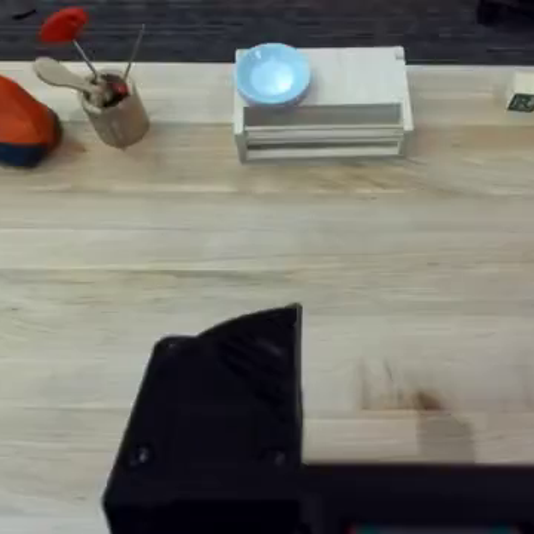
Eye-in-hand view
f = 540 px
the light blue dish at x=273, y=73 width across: 7.9 centimetres
